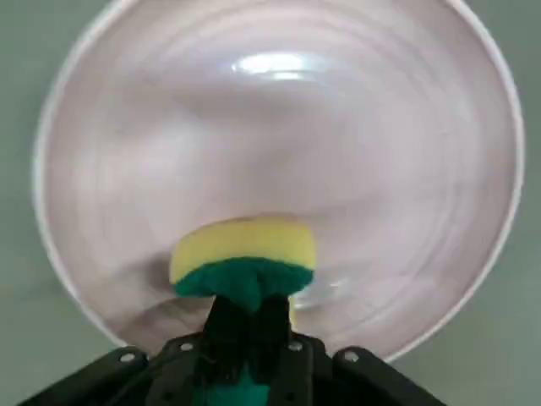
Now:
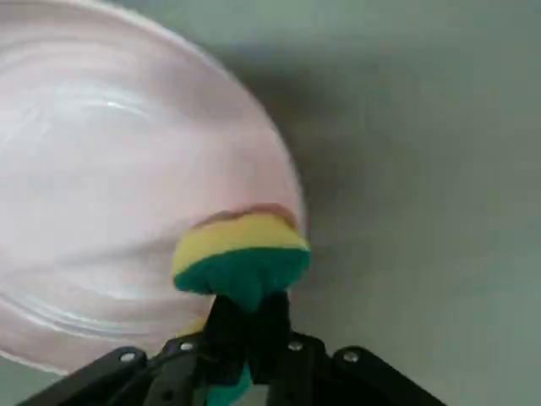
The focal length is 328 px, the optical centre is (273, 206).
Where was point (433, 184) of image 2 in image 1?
out of view
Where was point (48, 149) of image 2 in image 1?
[231, 137]
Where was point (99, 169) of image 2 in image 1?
[284, 155]
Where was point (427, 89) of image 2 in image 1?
out of view
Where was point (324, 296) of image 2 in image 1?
[497, 277]
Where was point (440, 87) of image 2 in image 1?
out of view
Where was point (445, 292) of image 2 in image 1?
out of view
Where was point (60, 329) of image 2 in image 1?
hidden
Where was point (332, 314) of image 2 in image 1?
[503, 296]
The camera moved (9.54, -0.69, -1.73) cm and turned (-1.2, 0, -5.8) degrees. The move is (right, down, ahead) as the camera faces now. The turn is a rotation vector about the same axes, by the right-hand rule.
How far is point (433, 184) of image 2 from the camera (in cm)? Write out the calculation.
In image 1: out of view, so can't triangulate
Depth by eye ≈ 18.1 cm
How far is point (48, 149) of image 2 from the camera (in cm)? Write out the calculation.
In image 1: (231, 137)
Lens distortion: small
With the camera's turn undone = (231, 137) rotated by (1.2, 0, 5.8) degrees = (238, 126)
Disparity in x = 238 - 48 = 190 px
Pixels from centre = 238 - 273 = -35 px
Depth = (focal length × move right - pixels from centre × move ahead) / disparity = (328 × 9.54 - (-35) × (-1.73)) / 190 = (3129.12 - 60.55) / 190 = 3068.57 / 190 = 16.2 cm
